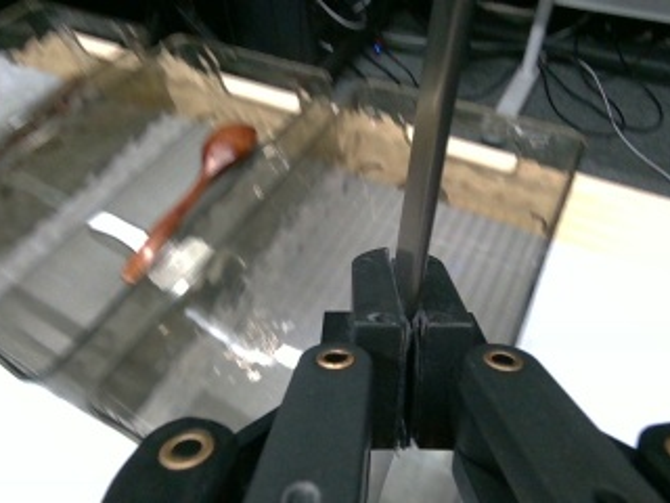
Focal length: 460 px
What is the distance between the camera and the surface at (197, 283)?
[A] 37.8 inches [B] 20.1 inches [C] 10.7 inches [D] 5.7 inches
C
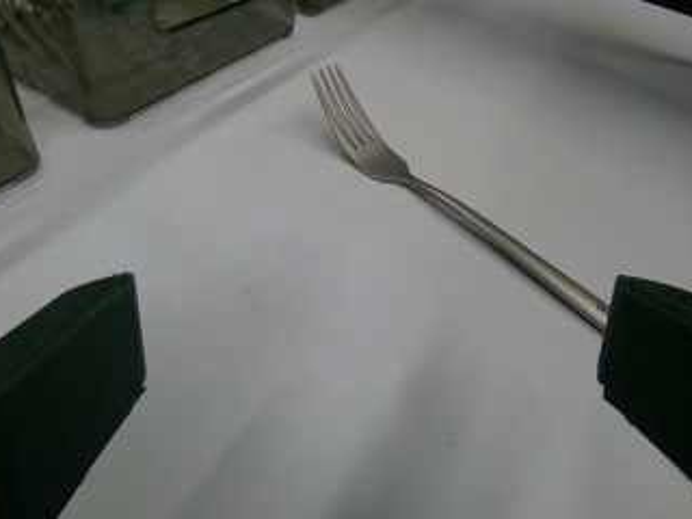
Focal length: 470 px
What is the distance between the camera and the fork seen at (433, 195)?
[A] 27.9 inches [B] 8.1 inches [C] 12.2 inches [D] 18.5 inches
B
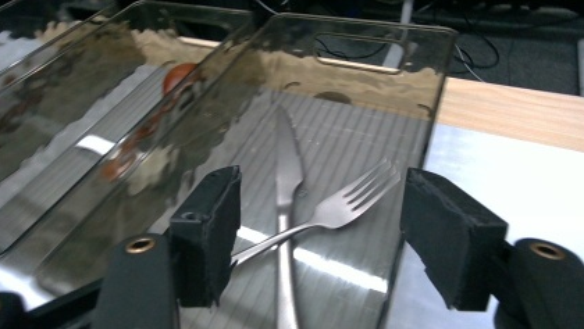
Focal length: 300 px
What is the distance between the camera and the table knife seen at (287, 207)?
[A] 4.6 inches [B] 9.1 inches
B
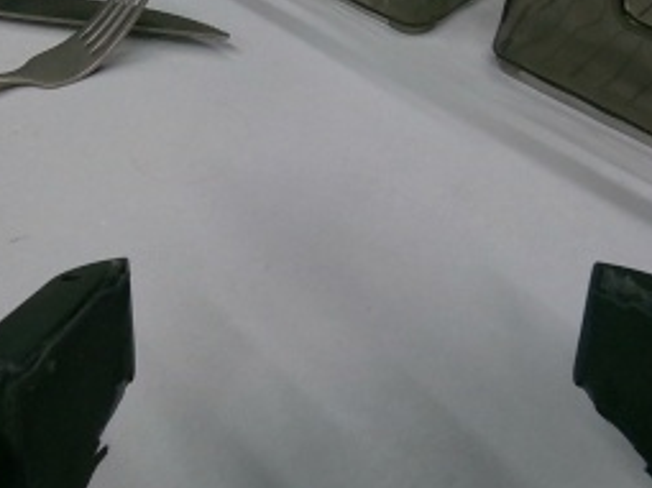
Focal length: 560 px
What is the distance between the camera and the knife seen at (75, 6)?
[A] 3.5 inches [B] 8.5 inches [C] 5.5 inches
B
